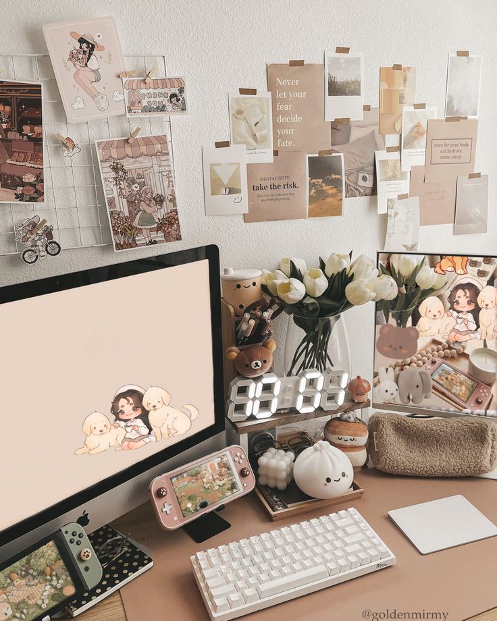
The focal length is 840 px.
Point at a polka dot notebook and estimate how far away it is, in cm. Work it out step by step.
Position in the image: (112, 570)
Edge pixels: (74, 616), (134, 541)
Size in pixels = √((134 − 74)² + (616 − 541)²) = 96 px
True size ≈ 16.2 cm
Distance from the camera = focal length × true size / size in pixels = 840 × 16.2 / 96 = 141.8 cm
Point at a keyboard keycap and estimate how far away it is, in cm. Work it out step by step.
Position in the image: (292, 581)
Edge pixels: (258, 592), (326, 570)
Size in pixels = √((326 − 258)² + (592 − 570)²) = 71 px
True size ≈ 11.6 cm
Distance from the camera = focal length × true size / size in pixels = 840 × 11.6 / 71 = 137.2 cm
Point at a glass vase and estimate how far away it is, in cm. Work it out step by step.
Position in the image: (316, 344)
Edge pixels: (285, 347), (348, 341)
Size in pixels = √((348 − 285)² + (347 − 341)²) = 63 px
True size ≈ 12.8 cm
Distance from the camera = focal length × true size / size in pixels = 840 × 12.8 / 63 = 170.7 cm
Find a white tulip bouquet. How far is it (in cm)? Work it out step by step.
Position in the image: (323, 298)
Edge pixels: (288, 370), (372, 260)
Size in pixels = √((372 − 288)² + (370 − 260)²) = 138 px
True size ≈ 26.9 cm
Distance from the camera = focal length × true size / size in pixels = 840 × 26.9 / 138 = 163.7 cm
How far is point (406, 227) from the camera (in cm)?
183.8
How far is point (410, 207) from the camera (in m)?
1.83
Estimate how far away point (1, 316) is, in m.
1.26
